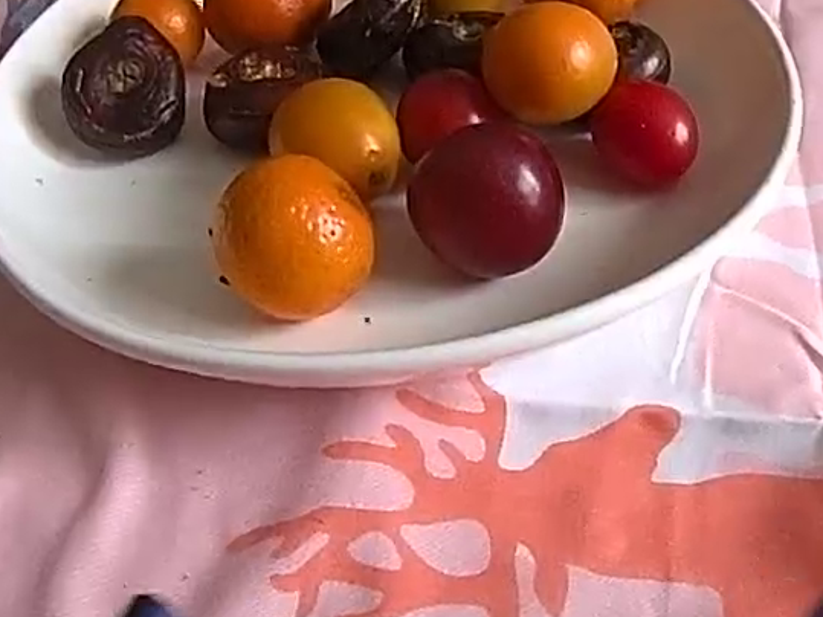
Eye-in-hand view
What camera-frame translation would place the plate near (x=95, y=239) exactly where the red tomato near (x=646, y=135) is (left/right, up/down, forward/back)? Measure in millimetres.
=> right by 157, up by 27 and forward by 1
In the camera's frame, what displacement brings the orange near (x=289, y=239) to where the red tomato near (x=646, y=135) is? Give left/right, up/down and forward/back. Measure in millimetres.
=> right by 89, up by 34 and forward by 40
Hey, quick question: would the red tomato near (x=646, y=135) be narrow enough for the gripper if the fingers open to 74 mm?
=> Yes
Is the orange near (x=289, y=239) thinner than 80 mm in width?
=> Yes
